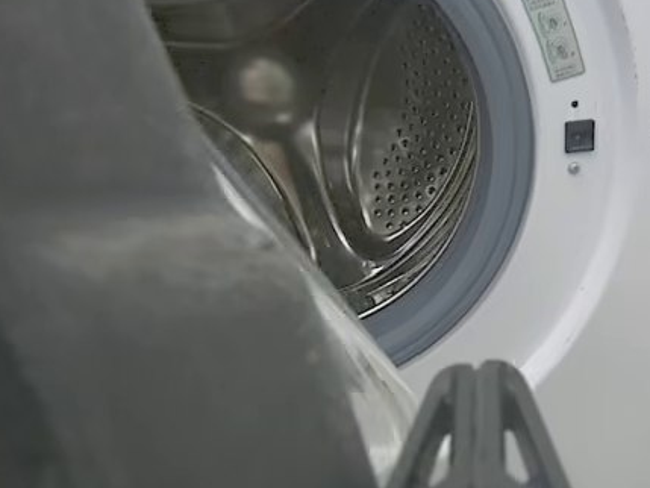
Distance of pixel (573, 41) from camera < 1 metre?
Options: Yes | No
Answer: Yes
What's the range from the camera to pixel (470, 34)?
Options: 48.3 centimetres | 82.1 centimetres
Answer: 48.3 centimetres
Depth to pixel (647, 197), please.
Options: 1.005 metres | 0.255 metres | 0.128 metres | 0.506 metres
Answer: 0.506 metres
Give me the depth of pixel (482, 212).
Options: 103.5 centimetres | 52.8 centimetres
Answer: 52.8 centimetres
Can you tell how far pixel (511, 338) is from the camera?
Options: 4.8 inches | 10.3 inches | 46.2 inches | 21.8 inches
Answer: 21.8 inches
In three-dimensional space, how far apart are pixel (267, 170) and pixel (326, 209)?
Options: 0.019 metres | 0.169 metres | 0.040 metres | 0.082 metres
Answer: 0.082 metres
